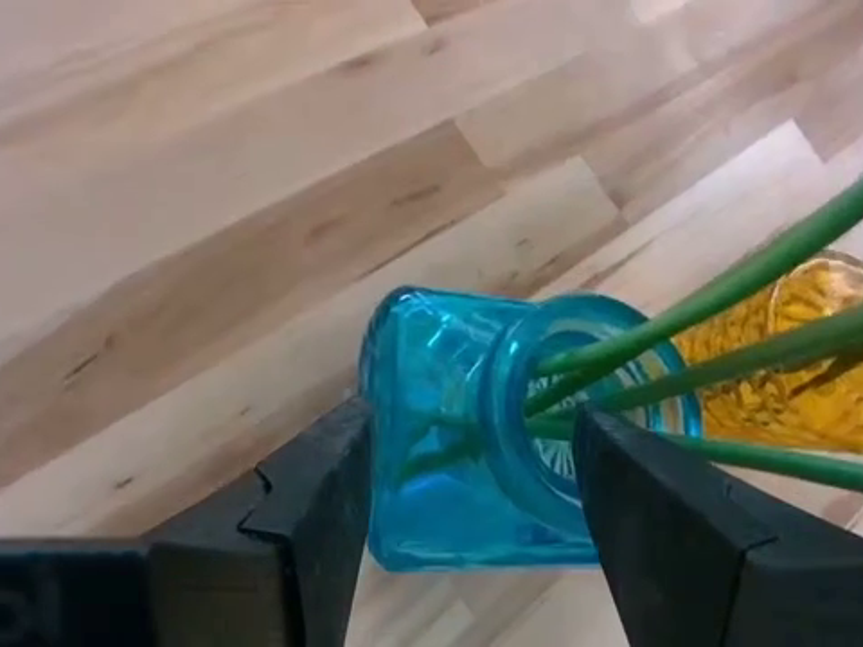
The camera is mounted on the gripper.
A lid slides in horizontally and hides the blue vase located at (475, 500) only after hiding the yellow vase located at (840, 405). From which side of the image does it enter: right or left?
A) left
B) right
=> B
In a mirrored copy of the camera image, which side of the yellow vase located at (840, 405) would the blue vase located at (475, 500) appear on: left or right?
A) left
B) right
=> B
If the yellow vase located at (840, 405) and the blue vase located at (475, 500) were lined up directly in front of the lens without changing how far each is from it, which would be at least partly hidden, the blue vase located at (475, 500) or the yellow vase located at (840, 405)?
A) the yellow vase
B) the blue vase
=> A
